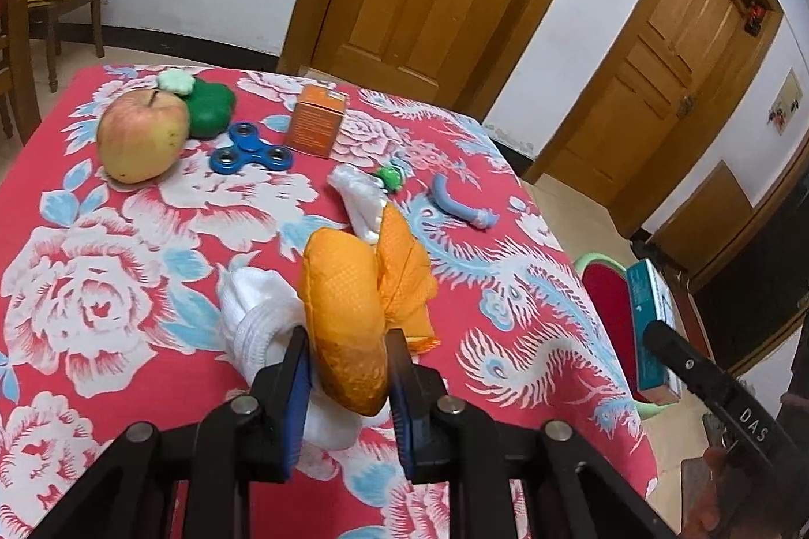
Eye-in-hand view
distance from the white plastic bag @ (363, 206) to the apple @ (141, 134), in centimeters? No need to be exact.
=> It comes to 16 cm.
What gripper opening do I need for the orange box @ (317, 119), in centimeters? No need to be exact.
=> Maybe 4 cm.
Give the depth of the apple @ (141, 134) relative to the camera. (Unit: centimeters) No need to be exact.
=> Maybe 20 cm.
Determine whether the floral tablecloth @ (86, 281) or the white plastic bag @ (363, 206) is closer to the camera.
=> It looks like the floral tablecloth is nearer.
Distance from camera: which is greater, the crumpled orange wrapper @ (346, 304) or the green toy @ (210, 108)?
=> The green toy lies farther out.
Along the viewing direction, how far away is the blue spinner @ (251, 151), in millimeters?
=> Somewhere near 282 mm.
